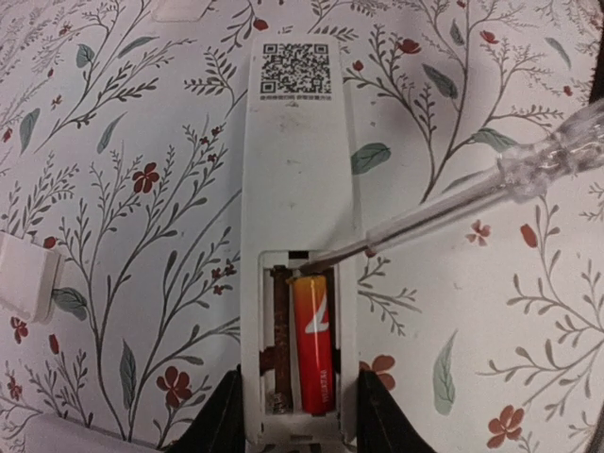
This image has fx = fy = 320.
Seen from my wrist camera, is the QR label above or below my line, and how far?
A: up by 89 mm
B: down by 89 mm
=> A
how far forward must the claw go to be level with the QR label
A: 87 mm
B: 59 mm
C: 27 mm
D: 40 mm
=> B
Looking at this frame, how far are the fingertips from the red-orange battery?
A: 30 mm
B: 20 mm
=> B
